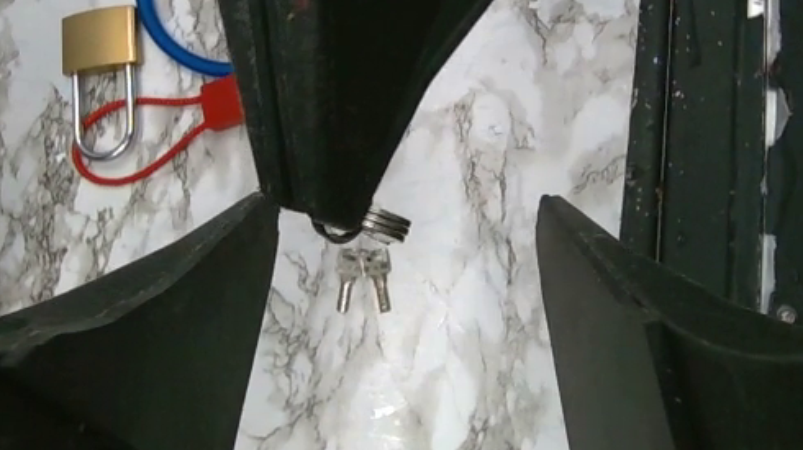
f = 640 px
the red tag at (x=220, y=102) left/right of gripper: left
approach-axis distance from the jaw tips to the red tag at (x=220, y=102) (mm): 218
the silver shackle at (x=131, y=112) ahead of fingertips along the approach axis (mm): 224
hand lateral shift for the silver shackle at (x=131, y=112) (mm): 210 to the left
